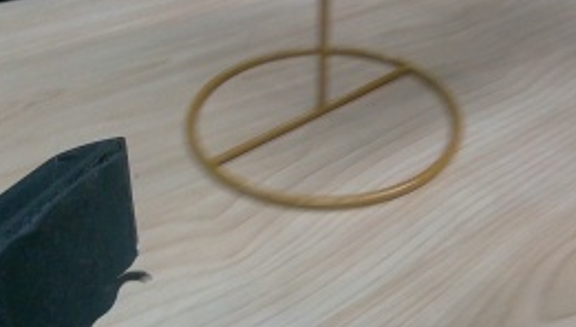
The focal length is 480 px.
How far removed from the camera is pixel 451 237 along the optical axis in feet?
0.683

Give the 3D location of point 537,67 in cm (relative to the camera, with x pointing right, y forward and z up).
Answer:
(17.2, 31.7, 6.6)

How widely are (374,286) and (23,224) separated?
0.152m

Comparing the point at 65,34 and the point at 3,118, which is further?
the point at 65,34

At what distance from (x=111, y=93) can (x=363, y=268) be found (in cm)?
20.8

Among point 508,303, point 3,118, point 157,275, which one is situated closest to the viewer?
point 508,303

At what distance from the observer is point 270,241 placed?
213mm

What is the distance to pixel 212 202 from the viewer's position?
234mm

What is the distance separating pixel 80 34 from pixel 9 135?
0.449ft

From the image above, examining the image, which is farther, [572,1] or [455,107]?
[572,1]

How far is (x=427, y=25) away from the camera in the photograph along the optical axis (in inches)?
14.81

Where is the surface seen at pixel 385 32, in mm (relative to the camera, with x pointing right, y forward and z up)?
(77, 370, 104)

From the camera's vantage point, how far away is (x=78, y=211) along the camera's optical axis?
0.072 meters

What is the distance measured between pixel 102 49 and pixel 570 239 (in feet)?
1.094

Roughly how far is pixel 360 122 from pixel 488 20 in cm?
18.5

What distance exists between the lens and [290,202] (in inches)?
8.95

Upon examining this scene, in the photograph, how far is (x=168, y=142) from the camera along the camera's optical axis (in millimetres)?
273

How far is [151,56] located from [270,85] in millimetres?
102

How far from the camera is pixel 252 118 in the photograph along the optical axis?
28.6cm

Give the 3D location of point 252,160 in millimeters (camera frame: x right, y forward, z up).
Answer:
(-18, 256, 2)

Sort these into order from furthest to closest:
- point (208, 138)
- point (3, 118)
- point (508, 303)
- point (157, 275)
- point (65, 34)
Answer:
point (65, 34) → point (3, 118) → point (208, 138) → point (157, 275) → point (508, 303)

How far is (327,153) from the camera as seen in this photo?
0.257 meters

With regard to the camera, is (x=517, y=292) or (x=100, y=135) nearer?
(x=517, y=292)
